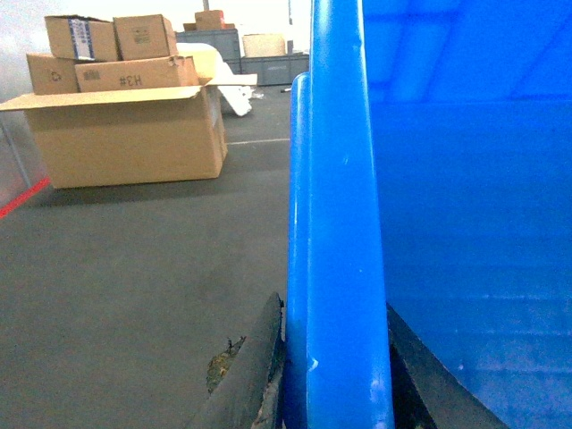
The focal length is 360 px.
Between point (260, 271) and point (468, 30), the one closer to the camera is point (468, 30).
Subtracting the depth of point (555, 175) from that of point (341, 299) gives -18.6 cm.
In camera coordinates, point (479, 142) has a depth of 26.3 cm.
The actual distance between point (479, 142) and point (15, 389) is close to 56.4 cm.
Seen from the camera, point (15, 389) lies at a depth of 43.3 cm.
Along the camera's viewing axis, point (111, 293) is 59.1 cm out.
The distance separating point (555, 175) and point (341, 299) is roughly 26.1 cm.
